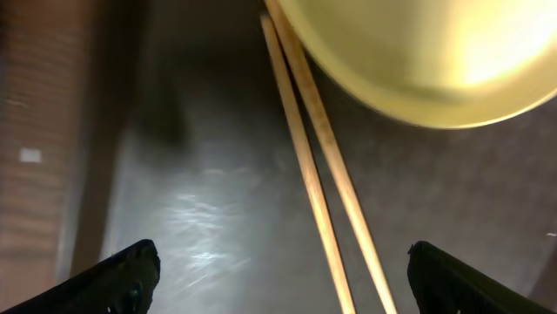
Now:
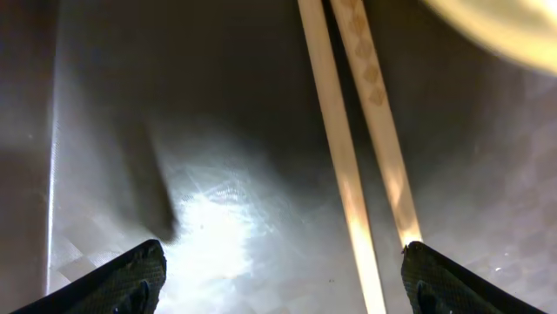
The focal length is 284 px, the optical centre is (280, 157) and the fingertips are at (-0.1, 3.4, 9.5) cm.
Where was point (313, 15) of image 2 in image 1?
[281, 70]
